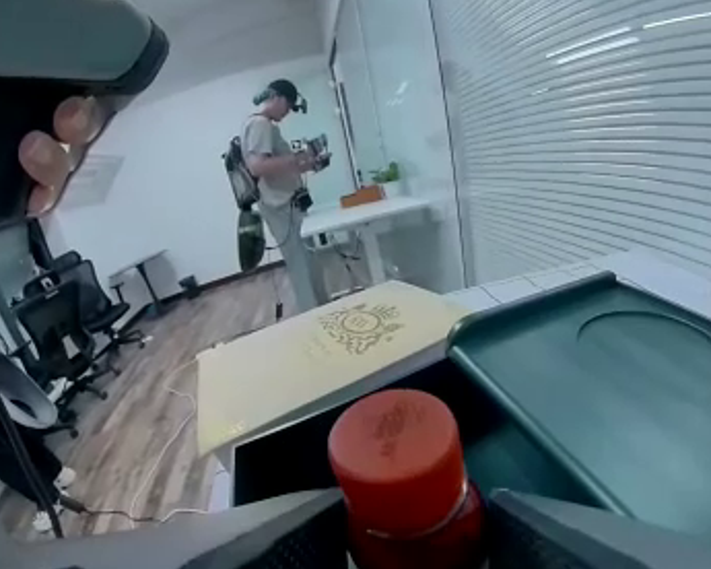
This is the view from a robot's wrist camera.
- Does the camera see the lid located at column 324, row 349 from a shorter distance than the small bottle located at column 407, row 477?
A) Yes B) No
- B
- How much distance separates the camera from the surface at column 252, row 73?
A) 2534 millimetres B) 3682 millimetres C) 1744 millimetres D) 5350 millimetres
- B
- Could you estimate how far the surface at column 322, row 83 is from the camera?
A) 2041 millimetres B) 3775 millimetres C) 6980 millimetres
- B
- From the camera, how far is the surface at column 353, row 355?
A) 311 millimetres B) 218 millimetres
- B
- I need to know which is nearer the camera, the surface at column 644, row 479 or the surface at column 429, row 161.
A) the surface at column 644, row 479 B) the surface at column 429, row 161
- A
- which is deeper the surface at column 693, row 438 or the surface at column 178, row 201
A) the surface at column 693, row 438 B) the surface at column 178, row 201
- B
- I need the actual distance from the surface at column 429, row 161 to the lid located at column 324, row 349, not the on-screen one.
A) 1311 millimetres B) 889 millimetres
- A
